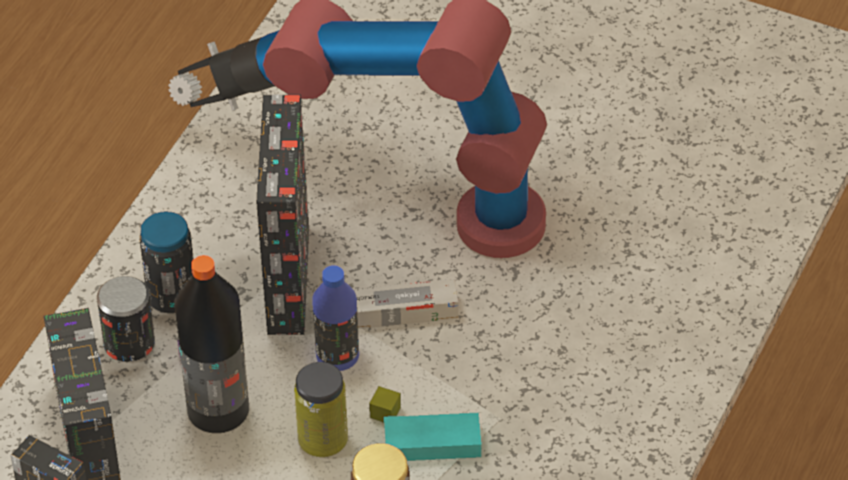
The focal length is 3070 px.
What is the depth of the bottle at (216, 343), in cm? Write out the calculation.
Real size ≈ 8.8 cm
Edges: (179, 348), (243, 340)
Size in the image = √((243 − 179)² + (348 − 340)²) = 64 px
Depth = focal length × real size ÷ size in the image = 3070 × 8.8 ÷ 64 = 422.1 cm
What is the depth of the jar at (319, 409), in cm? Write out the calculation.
Real size ≈ 6.8 cm
Edges: (296, 411), (346, 408)
Size in the image = √((346 − 296)² + (411 − 408)²) = 50 px
Depth = focal length × real size ÷ size in the image = 3070 × 6.8 ÷ 50 = 417.5 cm
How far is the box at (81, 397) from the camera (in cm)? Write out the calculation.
Real size ≈ 6.5 cm
Edges: (58, 402), (106, 392)
Size in the image = √((106 − 58)² + (402 − 392)²) = 49 px
Depth = focal length × real size ÷ size in the image = 3070 × 6.5 ÷ 49 = 407.2 cm
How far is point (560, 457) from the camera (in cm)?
423.8
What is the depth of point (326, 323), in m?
4.265
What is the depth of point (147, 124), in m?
5.669
